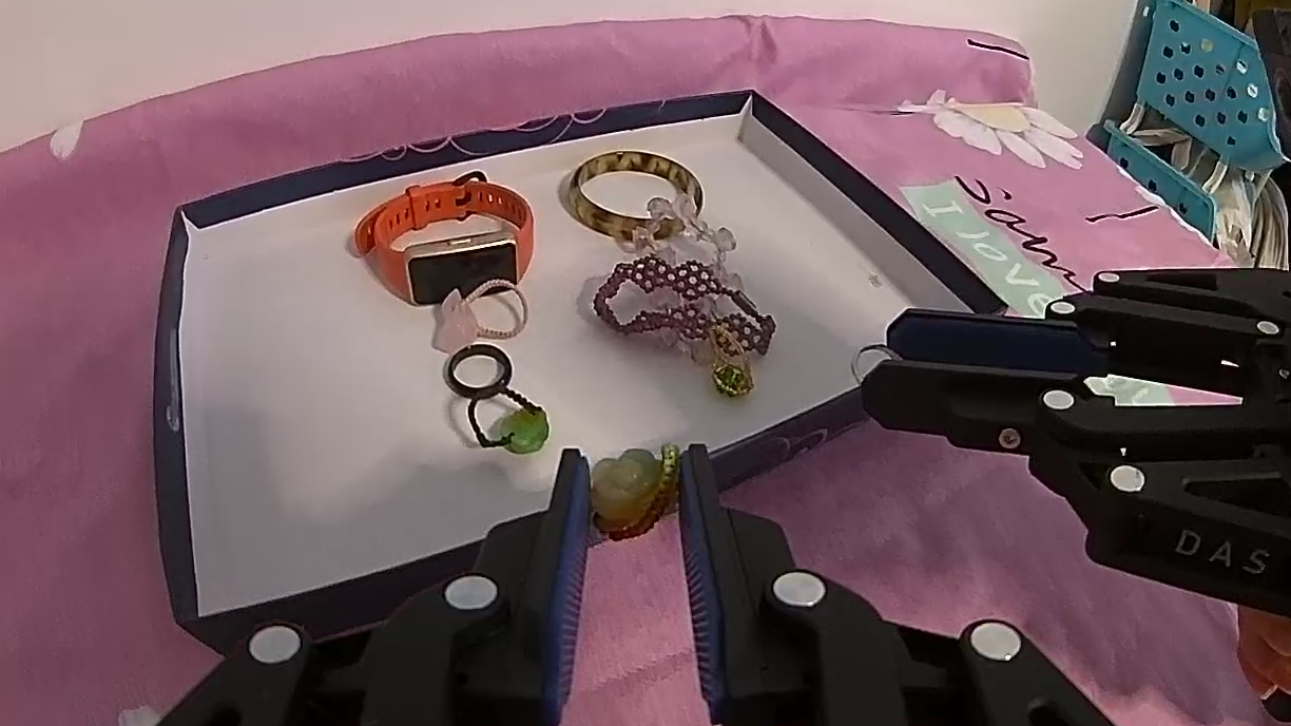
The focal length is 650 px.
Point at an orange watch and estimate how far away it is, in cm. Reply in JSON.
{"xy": [427, 271], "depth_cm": 23.0}
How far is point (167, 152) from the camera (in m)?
0.276
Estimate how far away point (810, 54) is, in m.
0.429
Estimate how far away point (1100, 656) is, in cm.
15.1
